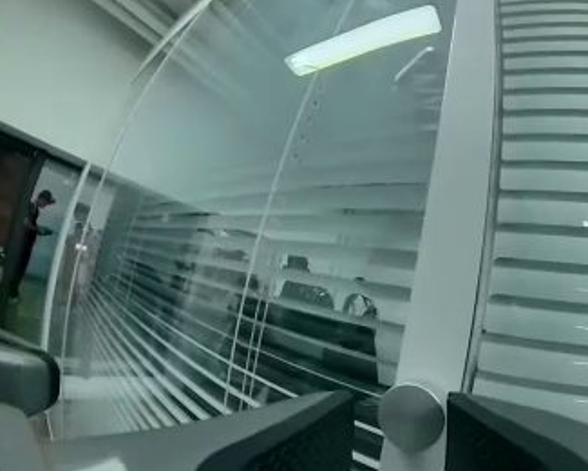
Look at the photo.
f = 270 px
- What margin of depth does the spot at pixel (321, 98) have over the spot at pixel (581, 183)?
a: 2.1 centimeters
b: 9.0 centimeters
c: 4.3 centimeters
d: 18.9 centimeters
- d: 18.9 centimeters
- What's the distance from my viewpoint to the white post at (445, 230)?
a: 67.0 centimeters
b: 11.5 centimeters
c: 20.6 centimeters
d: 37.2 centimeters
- b: 11.5 centimeters
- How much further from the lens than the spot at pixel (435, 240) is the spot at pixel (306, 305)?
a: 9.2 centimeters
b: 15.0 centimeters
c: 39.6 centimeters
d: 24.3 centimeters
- a: 9.2 centimeters
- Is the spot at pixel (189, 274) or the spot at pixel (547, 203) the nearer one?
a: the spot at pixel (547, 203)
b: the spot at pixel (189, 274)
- a: the spot at pixel (547, 203)
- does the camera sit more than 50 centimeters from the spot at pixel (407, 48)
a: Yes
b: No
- b: No
